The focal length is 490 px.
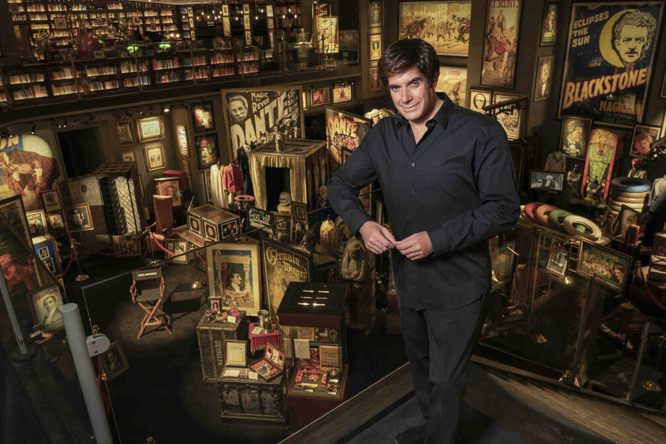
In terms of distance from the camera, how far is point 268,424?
193 inches

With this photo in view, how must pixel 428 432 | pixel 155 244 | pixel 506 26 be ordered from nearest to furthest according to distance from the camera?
pixel 428 432, pixel 155 244, pixel 506 26

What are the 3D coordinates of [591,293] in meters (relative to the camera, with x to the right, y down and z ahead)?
(2.02, 0.56, 3.81)

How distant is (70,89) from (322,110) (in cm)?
662

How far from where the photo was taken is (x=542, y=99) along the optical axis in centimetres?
1134

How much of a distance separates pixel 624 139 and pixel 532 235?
807 centimetres

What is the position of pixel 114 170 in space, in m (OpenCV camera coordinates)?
(-4.09, -0.96, 9.24)

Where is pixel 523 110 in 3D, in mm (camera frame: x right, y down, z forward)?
(4249, -2479, 11027)

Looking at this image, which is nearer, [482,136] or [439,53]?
[482,136]

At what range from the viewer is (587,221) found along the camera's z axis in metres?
6.26

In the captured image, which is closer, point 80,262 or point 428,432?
point 428,432

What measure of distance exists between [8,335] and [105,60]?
874cm

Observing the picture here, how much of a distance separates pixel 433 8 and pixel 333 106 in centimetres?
386

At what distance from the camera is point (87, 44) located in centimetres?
1034

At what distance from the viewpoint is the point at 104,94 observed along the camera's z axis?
9617mm

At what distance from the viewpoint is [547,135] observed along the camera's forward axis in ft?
38.4

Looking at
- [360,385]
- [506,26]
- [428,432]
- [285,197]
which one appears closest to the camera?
[428,432]

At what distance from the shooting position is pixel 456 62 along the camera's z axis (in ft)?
45.0

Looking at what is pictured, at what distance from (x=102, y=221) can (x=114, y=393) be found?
5.68m

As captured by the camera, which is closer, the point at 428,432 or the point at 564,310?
the point at 428,432

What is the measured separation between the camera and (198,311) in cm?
621

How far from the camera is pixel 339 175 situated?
1.83m

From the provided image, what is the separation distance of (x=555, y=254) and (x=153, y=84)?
913 centimetres
